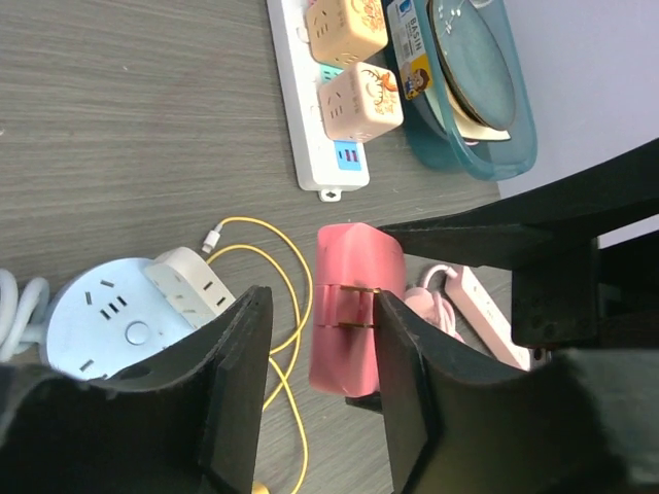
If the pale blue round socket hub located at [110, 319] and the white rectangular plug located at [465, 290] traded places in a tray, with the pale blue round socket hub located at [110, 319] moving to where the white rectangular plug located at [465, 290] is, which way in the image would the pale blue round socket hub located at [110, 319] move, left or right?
Right.

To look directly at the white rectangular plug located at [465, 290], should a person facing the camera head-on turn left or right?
Left.

